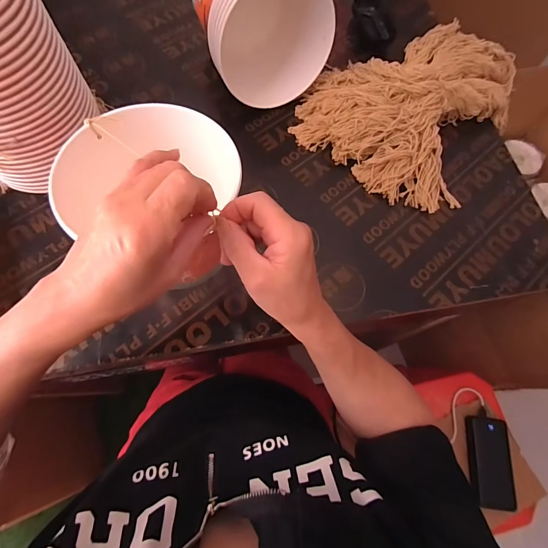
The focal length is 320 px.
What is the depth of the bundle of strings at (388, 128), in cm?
48.1
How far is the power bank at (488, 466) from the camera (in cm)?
61.0
